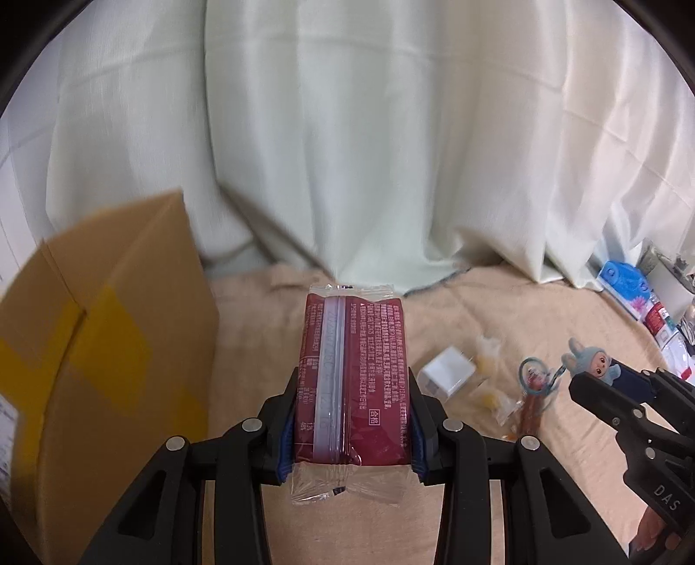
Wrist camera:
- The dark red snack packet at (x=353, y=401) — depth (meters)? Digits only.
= 0.087
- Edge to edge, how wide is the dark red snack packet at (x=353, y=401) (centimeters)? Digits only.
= 3.9
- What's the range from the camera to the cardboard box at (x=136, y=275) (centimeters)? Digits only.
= 12.3
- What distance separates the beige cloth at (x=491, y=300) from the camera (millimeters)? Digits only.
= 334
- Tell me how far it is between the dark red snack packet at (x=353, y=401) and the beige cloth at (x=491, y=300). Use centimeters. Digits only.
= 31.4
